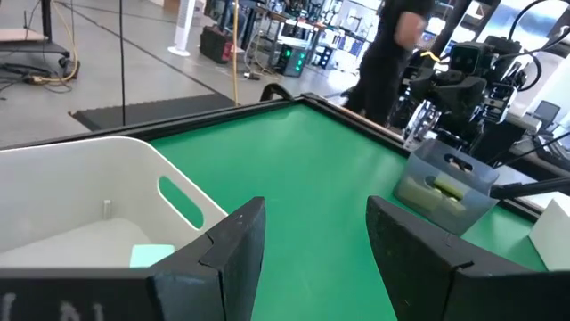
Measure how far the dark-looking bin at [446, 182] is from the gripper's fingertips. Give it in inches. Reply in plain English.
roughly 15.4 inches
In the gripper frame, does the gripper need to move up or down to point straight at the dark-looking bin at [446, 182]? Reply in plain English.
Shift down.
